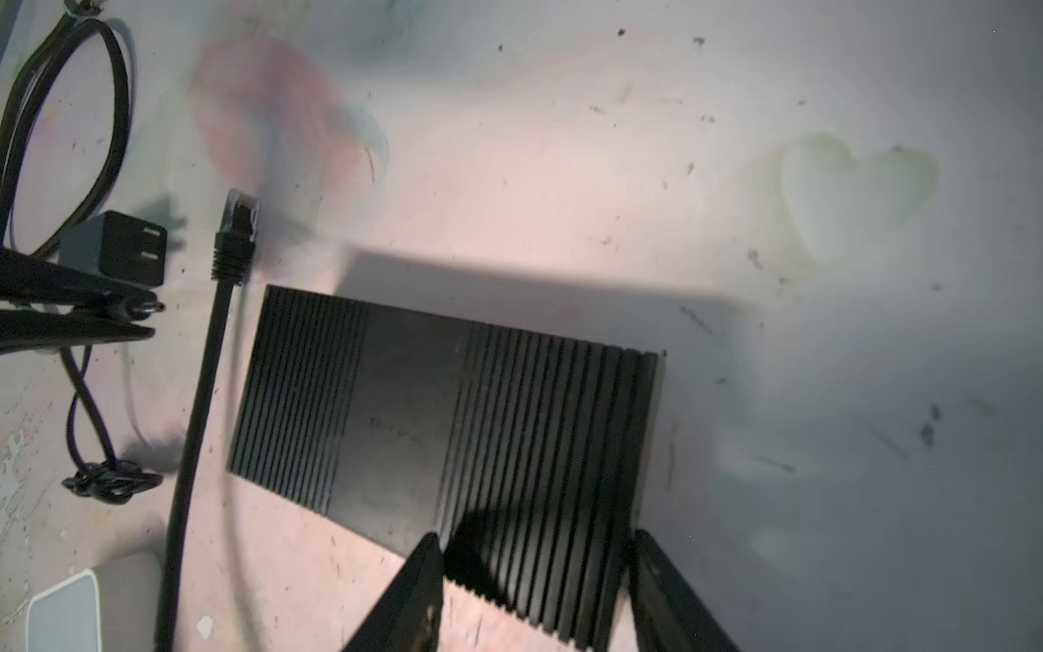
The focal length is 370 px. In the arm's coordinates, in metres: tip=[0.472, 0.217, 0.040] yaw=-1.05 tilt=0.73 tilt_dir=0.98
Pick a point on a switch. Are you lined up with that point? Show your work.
Switch: at (451, 418)
Spot straight below the gripper: (526, 551)
Error right in the image ≈ -0.019 m
Error up in the image ≈ 0.032 m
Image right, in the arm's axes = (cos(yaw), sin(yaw)) = (cos(-1.05), sin(-1.05)) = (0.498, -0.867)
Image up, in the arm's axes = (-sin(yaw), cos(yaw)) = (0.867, 0.498)
Move = error right × image right + error up × image up = -0.019 × (0.498, -0.867) + 0.032 × (0.867, 0.498) = (0.018, 0.032) m
Goal = tip + move = (0.472, 0.217) + (0.018, 0.032) = (0.490, 0.249) m
Distance to move = √(0.018² + 0.032²) = 0.037 m
Lined up (within 0.02 m)? 0.037 ≥ 0.02, so no
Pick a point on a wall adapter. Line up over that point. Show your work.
Wall adapter: at (121, 249)
Spot straight below the gripper: (526, 551)
Error right in the image ≈ -0.237 m
Error up in the image ≈ 0.116 m
Image right, in the arm's axes = (cos(yaw), sin(yaw)) = (cos(-1.05), sin(-1.05)) = (0.498, -0.867)
Image up, in the arm's axes = (-sin(yaw), cos(yaw)) = (0.867, 0.498)
Move = error right × image right + error up × image up = -0.237 × (0.498, -0.867) + 0.116 × (0.867, 0.498) = (-0.017, 0.263) m
Goal = tip + move = (0.472, 0.217) + (-0.017, 0.263) = (0.455, 0.480) m
Distance to move = √((-0.017)² + 0.263²) = 0.264 m
Lined up before moving (within 0.02 m)? 0.264 ≥ 0.02, so no
